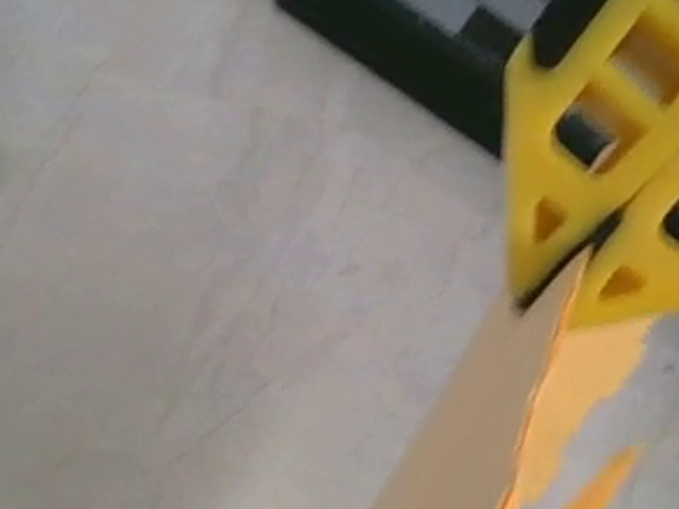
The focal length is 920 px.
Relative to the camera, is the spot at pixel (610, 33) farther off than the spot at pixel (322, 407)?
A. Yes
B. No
B. No
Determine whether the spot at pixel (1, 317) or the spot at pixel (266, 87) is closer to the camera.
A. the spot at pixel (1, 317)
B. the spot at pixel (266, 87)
A. the spot at pixel (1, 317)
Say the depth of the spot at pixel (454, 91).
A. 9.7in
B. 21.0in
B. 21.0in
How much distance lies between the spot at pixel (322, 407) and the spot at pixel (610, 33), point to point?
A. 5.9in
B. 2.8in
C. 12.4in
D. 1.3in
C. 12.4in
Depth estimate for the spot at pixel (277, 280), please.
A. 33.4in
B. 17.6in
B. 17.6in
